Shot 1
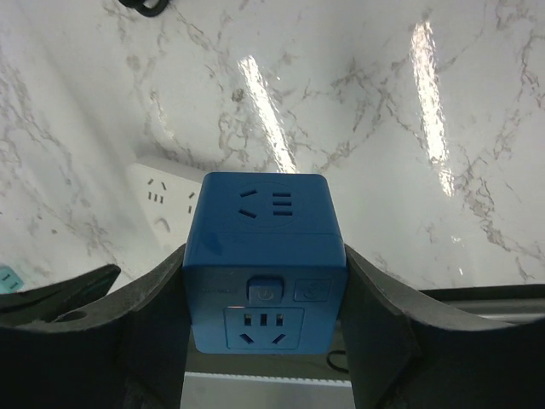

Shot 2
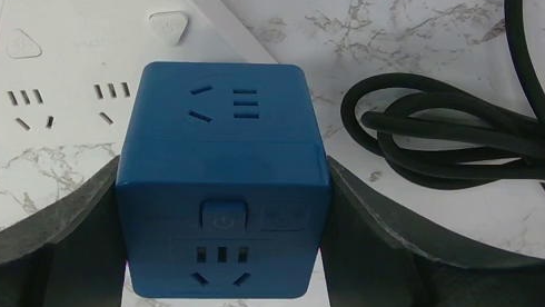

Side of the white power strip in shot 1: left.
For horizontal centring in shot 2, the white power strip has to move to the right.
